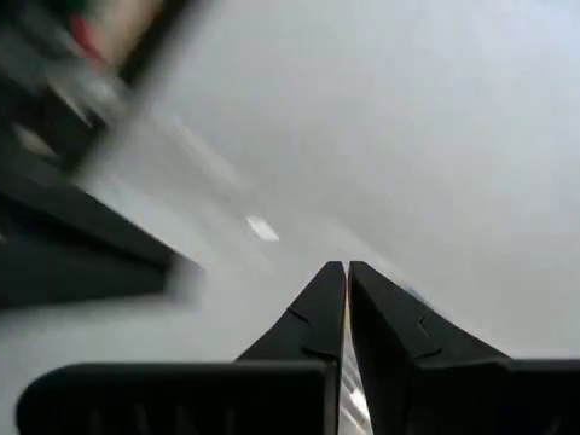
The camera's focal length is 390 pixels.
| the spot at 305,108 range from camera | 378 millimeters |
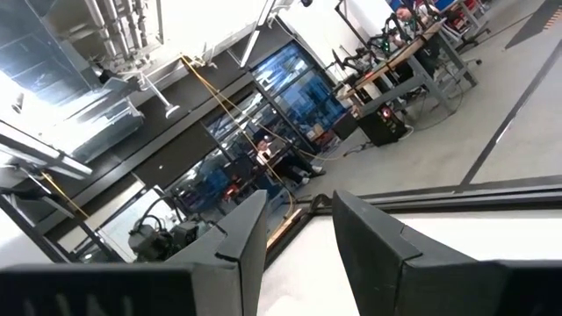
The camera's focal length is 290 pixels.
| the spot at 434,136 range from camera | 2929 millimeters |
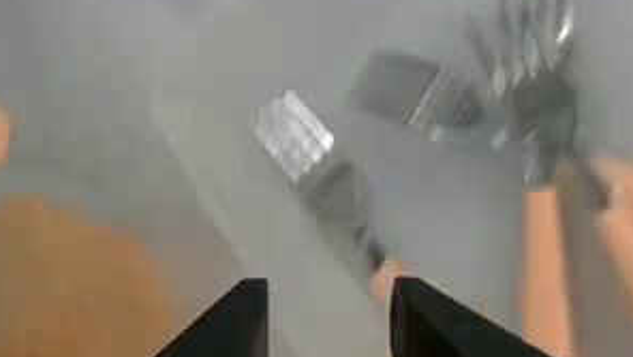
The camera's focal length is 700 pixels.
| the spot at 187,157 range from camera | 338 millimeters |
